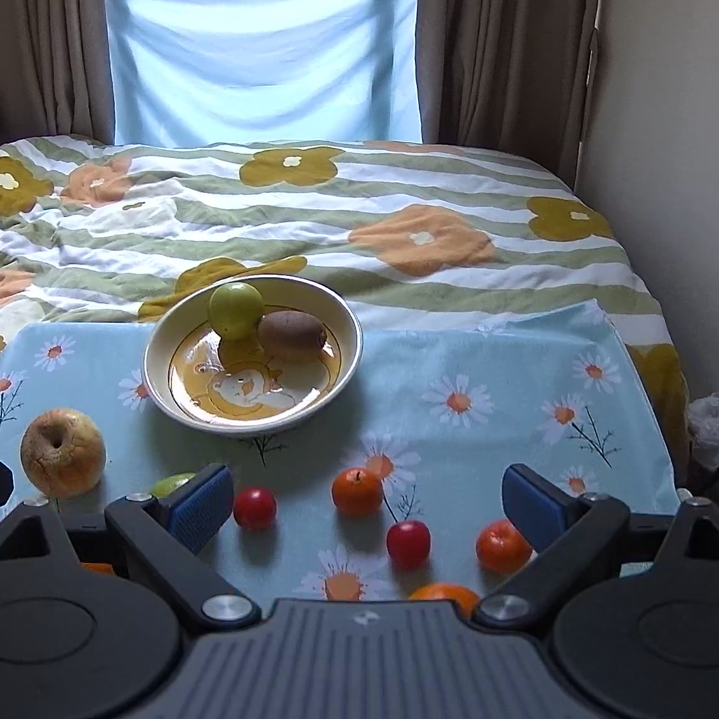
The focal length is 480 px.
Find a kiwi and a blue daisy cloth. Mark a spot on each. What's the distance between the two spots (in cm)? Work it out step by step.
Kiwi: at (289, 336), depth ≈ 42.2 cm
Blue daisy cloth: at (437, 413), depth ≈ 40.9 cm
Difference across the image ≈ 14.8 cm
Depth difference = 42.2 - 40.9 = 1.3 cm
Distance = sqrt(difference across the image^2 + depth difference^2) = sqrt(14.8^2 + 1.3^2) = 14.9 cm
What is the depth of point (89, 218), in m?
1.043
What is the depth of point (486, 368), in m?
0.447
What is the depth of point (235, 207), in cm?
104.7
